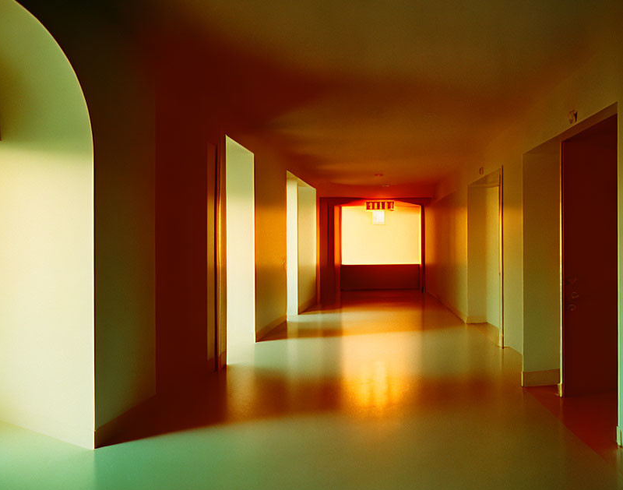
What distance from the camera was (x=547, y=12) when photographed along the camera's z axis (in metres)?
3.06

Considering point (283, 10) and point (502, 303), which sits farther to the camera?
point (502, 303)

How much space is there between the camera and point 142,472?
118 inches

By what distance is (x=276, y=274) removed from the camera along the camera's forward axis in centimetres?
813

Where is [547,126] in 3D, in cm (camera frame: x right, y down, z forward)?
(231, -116, 469)

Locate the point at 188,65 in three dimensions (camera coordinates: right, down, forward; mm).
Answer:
(-1071, -1555, 4091)

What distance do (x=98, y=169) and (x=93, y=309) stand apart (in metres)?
0.96

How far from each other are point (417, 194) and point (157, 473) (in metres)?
11.7

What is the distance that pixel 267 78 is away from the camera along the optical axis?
4.35m

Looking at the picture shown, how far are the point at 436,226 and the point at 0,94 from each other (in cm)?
1081

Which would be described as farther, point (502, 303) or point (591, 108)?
point (502, 303)

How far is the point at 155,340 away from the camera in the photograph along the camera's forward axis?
157 inches

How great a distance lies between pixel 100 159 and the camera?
326cm

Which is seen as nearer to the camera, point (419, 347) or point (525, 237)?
point (525, 237)

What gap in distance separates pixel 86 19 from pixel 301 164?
659 centimetres

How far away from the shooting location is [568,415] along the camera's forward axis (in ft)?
13.4

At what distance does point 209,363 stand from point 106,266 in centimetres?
226

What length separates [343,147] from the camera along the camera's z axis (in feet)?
25.0

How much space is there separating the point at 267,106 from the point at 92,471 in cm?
385

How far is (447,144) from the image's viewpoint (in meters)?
7.39

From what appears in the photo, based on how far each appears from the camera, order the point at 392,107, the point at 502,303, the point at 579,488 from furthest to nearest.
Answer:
the point at 502,303
the point at 392,107
the point at 579,488

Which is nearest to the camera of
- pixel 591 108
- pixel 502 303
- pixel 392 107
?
pixel 591 108

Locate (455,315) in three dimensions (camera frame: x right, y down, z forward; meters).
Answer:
(2.92, 1.42, 9.76)
